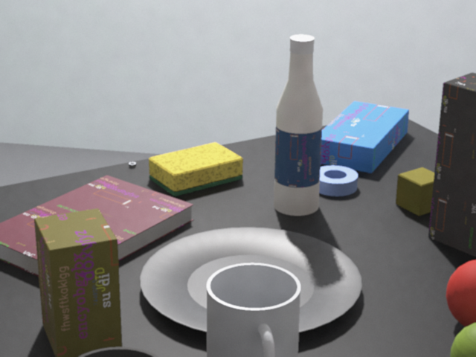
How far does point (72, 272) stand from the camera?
0.952 metres

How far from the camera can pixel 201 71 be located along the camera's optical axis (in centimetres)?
372.5

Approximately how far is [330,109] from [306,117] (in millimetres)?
2476

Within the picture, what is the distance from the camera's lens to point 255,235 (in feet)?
3.993

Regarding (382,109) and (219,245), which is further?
(382,109)

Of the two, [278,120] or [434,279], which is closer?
[434,279]

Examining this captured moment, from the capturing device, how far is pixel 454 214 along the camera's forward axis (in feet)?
3.944

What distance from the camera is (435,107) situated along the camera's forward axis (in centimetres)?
362.9

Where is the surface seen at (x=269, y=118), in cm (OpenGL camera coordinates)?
(12.0, 22.7, -375.5)

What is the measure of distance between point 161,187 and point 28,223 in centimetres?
22.2

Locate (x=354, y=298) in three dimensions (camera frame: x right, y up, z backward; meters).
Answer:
(0.126, -0.130, -1.076)

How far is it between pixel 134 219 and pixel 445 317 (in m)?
0.399

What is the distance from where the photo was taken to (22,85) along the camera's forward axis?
3872mm

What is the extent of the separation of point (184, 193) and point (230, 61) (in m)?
2.380

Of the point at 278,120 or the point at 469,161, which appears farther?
the point at 278,120

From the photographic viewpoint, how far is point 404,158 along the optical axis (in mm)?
1481

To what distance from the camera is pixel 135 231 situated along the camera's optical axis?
1.201 m
